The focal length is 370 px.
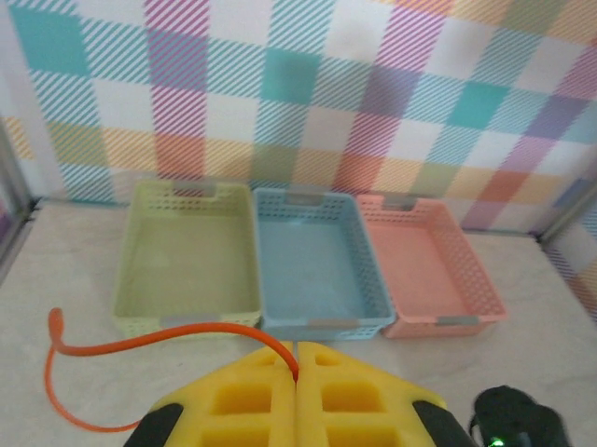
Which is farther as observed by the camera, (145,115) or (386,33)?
(145,115)

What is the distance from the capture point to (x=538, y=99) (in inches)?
26.33

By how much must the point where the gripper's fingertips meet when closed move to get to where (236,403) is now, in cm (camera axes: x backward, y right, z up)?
(2.0, -1.2, -0.1)

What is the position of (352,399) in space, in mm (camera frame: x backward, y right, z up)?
(-73, 12, -35)

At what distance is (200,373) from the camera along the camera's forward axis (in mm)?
534

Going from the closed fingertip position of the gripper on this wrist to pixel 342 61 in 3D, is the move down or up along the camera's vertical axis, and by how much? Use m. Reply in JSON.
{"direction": "up", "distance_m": 0.297}

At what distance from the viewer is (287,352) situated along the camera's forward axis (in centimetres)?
8.3

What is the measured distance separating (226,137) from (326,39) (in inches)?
9.43

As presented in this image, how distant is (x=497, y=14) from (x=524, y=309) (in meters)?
0.556

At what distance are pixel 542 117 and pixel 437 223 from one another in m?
0.281

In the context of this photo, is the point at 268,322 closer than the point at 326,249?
Yes

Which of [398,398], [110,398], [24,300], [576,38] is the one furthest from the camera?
[576,38]

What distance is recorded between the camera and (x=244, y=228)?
71.4 centimetres

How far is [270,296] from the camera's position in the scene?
64.4 centimetres

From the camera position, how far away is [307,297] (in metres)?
0.657

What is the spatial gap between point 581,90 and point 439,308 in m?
0.478

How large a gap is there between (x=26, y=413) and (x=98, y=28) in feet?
1.726

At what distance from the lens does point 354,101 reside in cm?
63.9

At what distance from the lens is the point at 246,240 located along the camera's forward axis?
2.291 ft

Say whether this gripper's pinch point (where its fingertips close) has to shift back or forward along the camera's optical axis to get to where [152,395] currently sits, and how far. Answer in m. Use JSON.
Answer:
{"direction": "forward", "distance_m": 0.408}

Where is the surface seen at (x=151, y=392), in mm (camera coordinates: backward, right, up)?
(-503, -196, -233)

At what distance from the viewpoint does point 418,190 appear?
2.645ft

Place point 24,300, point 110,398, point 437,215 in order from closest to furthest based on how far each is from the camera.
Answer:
point 110,398
point 24,300
point 437,215

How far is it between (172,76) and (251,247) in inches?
12.11

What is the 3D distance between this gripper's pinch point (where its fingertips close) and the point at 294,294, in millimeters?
571

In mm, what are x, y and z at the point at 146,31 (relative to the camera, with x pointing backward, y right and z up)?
(-526, -212, 281)
